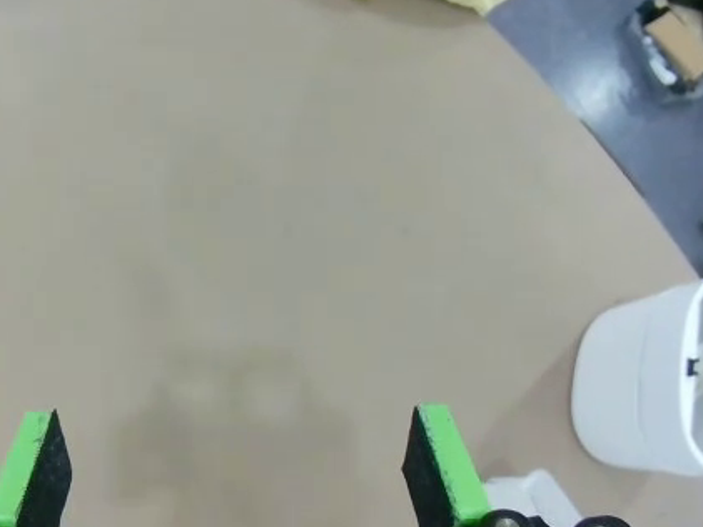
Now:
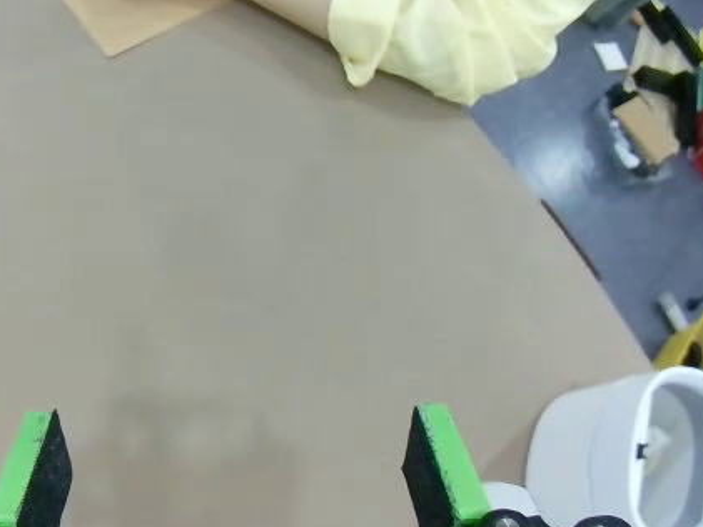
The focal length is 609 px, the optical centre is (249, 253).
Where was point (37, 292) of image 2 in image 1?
[45, 236]
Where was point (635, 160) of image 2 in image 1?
[672, 77]
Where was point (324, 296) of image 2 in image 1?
[344, 216]
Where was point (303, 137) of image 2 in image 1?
[311, 54]
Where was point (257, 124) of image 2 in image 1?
[262, 44]
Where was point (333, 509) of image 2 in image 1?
[366, 443]
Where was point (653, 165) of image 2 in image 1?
[690, 81]
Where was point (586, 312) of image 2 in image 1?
[627, 222]
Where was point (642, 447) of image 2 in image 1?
[692, 363]
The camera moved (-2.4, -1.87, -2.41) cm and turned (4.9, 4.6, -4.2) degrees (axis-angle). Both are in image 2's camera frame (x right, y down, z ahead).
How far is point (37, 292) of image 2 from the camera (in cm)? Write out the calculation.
In image 1: (45, 236)
Lens distortion: too large to triangulate
Depth ≈ 44.7 cm
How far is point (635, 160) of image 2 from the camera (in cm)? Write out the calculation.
In image 1: (672, 77)
Lens distortion: too large to triangulate
Depth ≈ 160.9 cm
